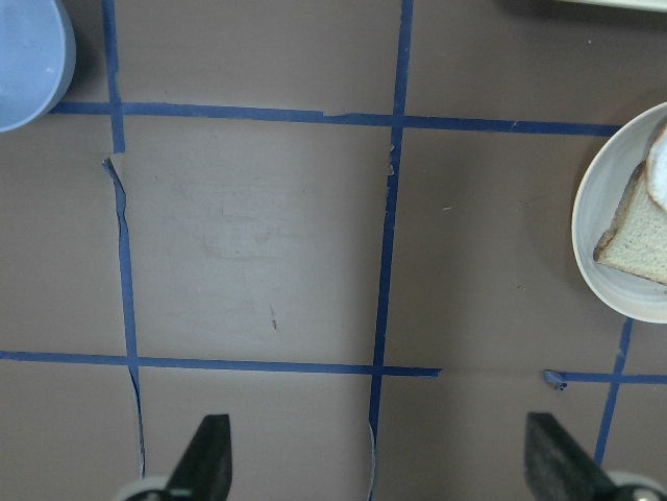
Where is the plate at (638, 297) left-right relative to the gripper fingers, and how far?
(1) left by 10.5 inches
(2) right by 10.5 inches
2
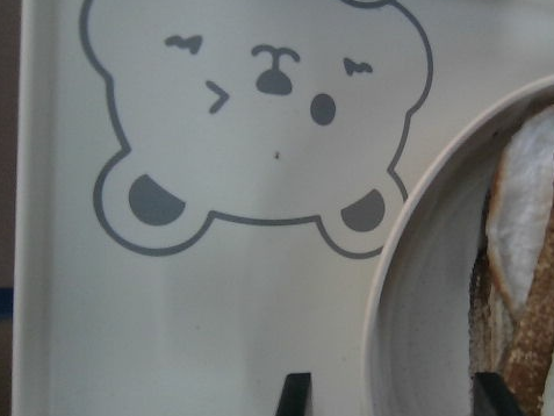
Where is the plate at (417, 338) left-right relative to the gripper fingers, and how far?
Right by 0.5 inches
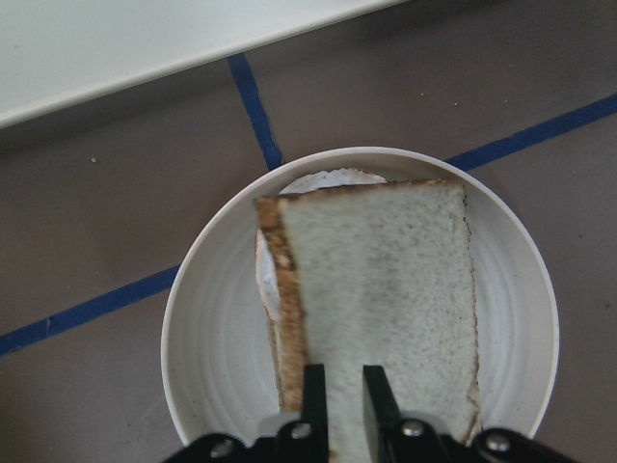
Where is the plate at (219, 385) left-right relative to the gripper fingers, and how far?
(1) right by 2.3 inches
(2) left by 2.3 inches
2
